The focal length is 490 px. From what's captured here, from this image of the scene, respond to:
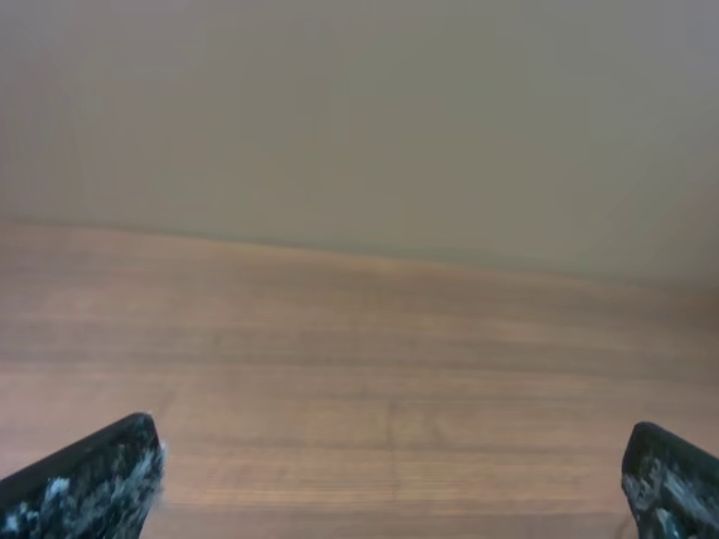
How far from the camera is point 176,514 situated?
0.287 m

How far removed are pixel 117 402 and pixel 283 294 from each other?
0.667ft

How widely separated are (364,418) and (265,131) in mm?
365

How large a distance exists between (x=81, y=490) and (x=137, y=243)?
22.10 inches

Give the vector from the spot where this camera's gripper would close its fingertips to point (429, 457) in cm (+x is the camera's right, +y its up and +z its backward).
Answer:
(4.3, -10.1, -25.0)

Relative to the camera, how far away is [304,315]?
49.6 cm

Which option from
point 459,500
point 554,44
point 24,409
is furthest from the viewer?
point 554,44

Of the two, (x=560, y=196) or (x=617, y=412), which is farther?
(x=560, y=196)

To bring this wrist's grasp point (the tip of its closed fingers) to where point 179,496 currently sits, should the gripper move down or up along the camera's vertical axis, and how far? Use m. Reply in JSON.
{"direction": "down", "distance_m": 0.101}

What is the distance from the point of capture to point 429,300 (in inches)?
21.97

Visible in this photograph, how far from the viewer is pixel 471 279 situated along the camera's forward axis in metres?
0.622

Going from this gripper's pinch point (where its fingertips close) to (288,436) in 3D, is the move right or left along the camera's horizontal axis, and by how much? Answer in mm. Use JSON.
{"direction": "left", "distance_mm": 57}

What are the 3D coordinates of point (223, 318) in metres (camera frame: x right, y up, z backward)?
(-0.127, -0.046, -0.473)

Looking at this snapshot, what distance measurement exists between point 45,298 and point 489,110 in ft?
1.663

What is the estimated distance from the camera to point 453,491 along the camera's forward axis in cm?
32.1

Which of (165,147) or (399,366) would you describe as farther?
(165,147)

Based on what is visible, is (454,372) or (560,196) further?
(560,196)

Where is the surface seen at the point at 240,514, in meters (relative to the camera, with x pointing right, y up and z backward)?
(-0.069, -0.144, -0.290)

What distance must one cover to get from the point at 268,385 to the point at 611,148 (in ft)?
1.682

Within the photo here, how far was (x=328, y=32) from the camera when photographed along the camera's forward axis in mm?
535

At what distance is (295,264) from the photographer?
1.951ft

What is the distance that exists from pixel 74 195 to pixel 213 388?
36.3 centimetres

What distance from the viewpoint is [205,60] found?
54.4 centimetres

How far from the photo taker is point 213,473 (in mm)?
315

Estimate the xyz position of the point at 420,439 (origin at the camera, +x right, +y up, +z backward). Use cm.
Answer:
(4.6, -12.7, -35.9)

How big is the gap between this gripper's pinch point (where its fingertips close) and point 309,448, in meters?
0.266

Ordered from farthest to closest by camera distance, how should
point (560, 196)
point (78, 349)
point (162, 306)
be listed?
point (560, 196)
point (162, 306)
point (78, 349)
